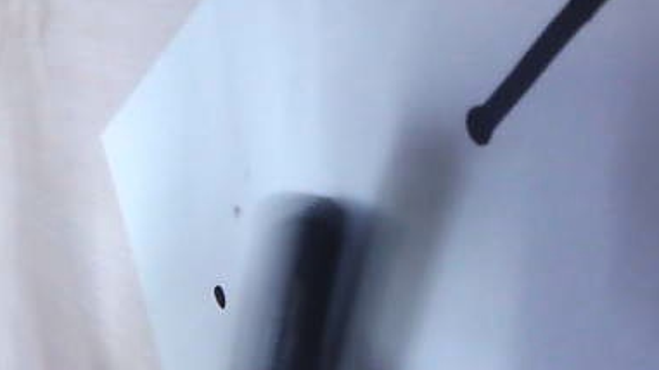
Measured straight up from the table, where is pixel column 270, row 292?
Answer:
0.0 centimeters.
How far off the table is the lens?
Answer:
9.6 centimeters.
